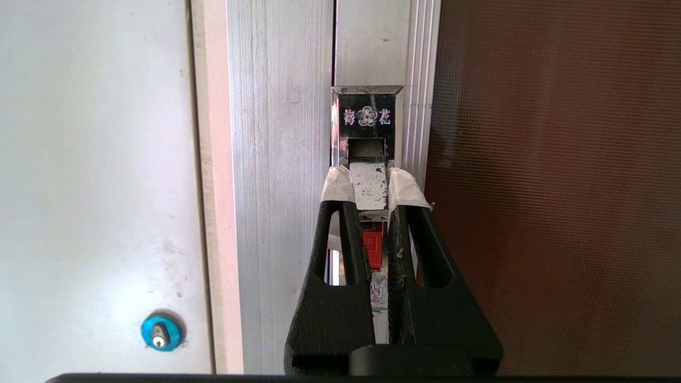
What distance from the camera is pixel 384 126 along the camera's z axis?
0.493 ft
